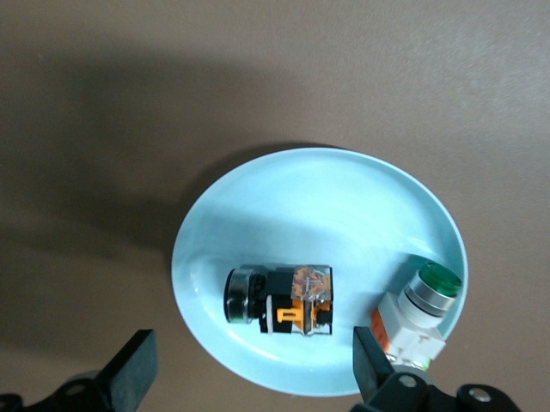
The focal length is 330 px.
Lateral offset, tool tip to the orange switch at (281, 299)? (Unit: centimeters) right by 1.2
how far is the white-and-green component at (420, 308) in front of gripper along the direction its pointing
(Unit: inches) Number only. 1.3
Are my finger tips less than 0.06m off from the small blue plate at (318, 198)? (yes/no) no
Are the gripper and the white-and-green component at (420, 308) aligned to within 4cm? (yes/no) no
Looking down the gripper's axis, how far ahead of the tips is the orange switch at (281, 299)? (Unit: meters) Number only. 0.034
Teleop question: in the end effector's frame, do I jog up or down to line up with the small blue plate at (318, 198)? up
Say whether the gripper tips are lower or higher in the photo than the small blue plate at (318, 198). lower
